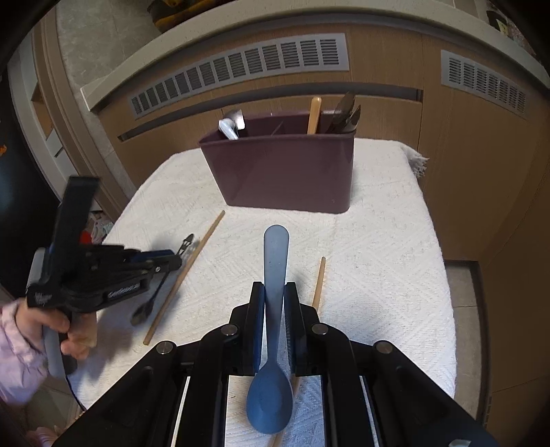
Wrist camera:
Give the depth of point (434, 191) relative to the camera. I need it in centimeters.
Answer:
41.2 centimeters
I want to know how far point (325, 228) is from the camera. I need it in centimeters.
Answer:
24.1 centimeters
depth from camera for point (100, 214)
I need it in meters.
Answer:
1.368 meters
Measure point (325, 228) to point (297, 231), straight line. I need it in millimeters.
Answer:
33 millimeters
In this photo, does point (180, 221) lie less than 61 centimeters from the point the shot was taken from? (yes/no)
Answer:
Yes
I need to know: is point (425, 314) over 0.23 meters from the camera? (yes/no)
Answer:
No
